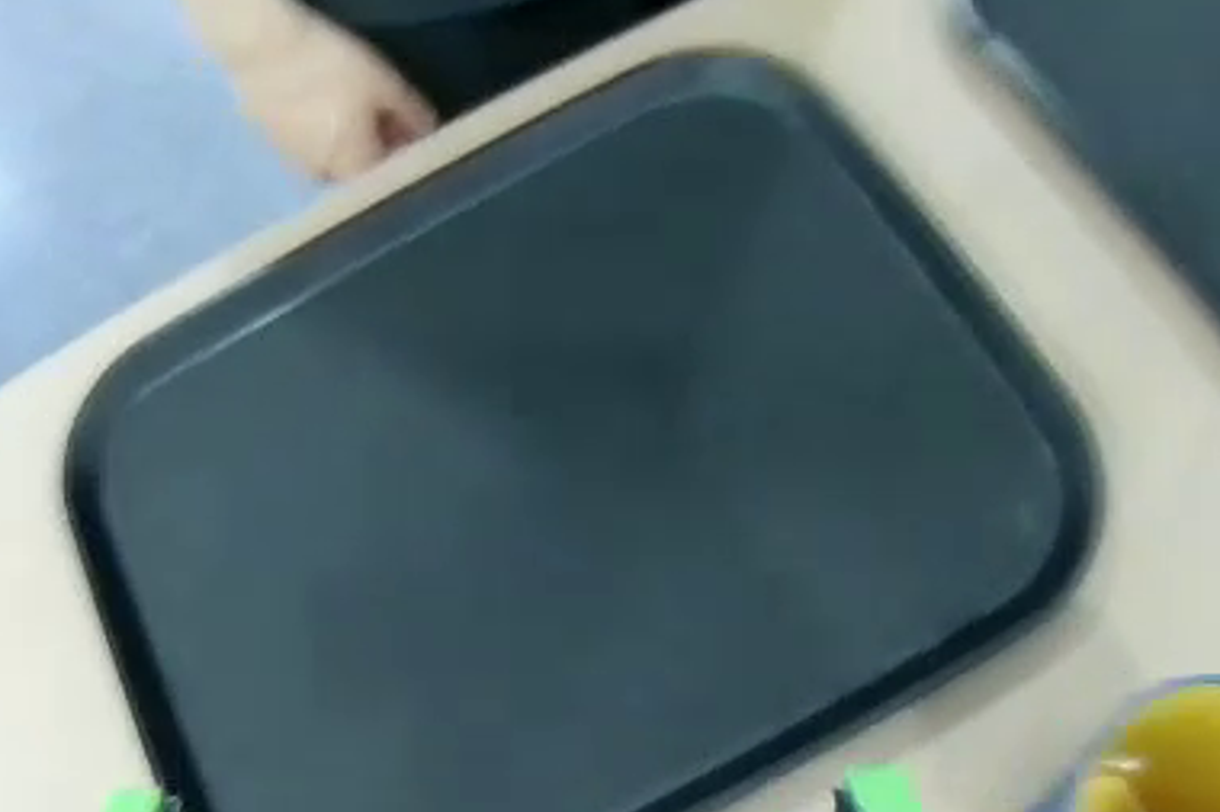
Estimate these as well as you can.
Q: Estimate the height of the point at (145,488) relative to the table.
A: Around 0.0cm.
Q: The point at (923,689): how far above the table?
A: Around 1.6cm.
